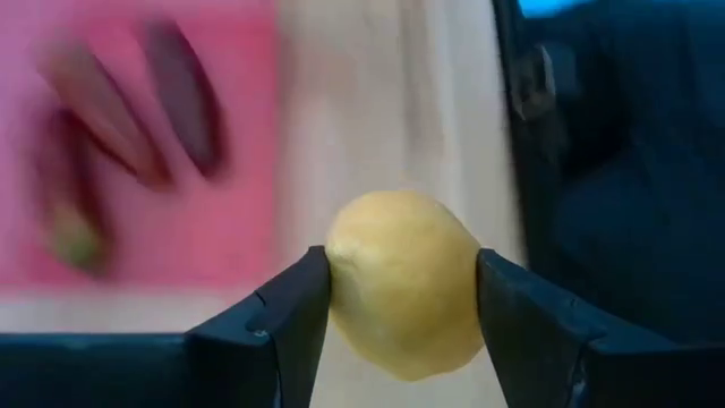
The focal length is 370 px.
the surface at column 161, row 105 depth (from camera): 25.9 centimetres
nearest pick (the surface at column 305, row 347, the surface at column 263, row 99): The surface at column 305, row 347
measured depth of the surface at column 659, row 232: 31.2 centimetres
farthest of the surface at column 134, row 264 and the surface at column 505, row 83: The surface at column 505, row 83
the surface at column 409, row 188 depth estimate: 30.4 centimetres
